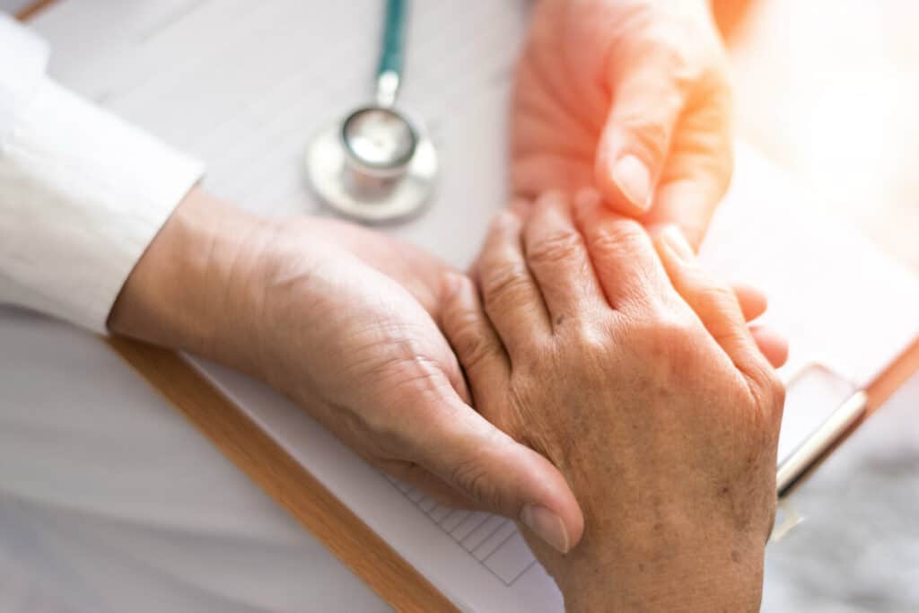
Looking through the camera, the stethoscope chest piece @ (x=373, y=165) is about 49.3 centimeters away.
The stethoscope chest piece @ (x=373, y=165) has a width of 4.5 centimeters.
